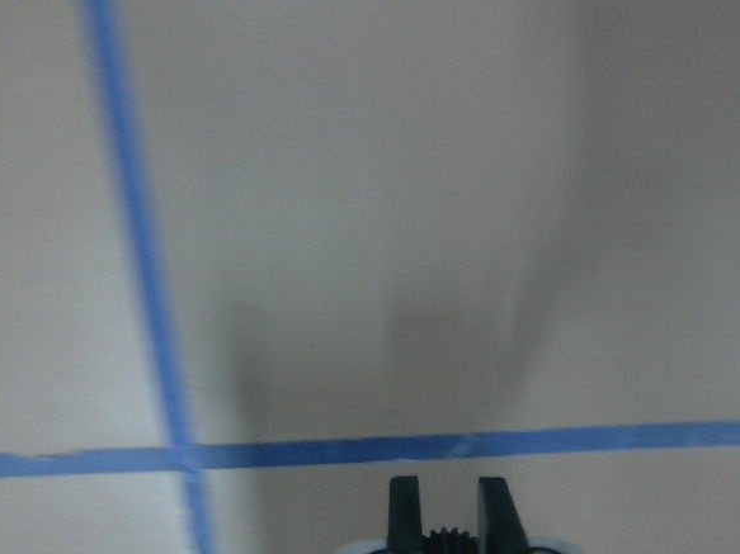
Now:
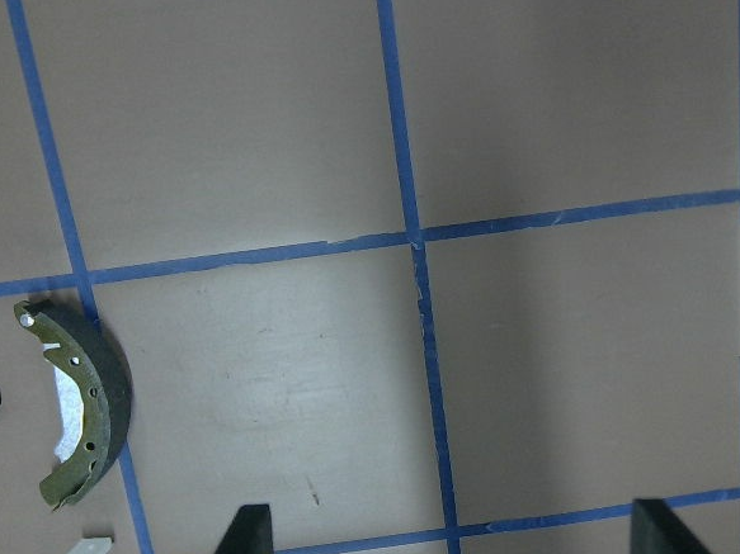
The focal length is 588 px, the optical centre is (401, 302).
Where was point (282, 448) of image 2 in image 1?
out of view
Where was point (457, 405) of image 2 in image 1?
out of view
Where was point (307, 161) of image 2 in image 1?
out of view
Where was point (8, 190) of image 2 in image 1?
out of view
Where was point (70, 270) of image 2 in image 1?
out of view
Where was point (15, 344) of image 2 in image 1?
out of view
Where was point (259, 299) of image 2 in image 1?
out of view
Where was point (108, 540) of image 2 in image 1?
out of view
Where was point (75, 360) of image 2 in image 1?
out of view
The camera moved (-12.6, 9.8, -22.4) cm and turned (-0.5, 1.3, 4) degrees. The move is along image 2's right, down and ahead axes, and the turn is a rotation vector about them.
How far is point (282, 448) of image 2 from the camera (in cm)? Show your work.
Same point in image 1: out of view, so can't triangulate
Estimated depth: about 45.2 cm
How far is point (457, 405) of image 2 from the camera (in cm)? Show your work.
Same point in image 1: out of view, so can't triangulate
Estimated depth: about 45.0 cm
